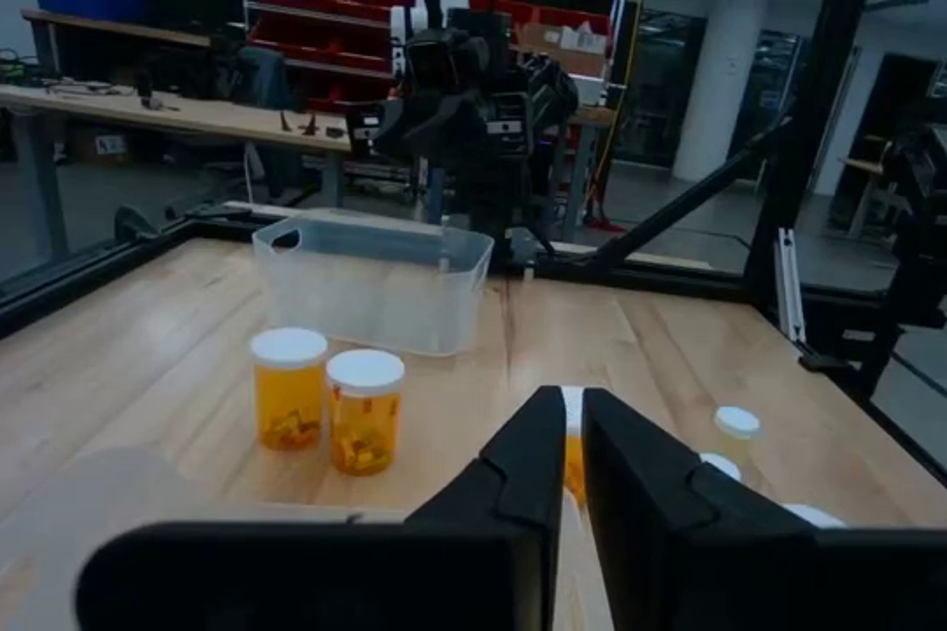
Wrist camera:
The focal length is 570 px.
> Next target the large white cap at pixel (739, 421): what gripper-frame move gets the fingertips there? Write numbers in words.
one hundred twenty-one millimetres to the right, one hundred twenty-seven millimetres down, two hundred twenty millimetres forward
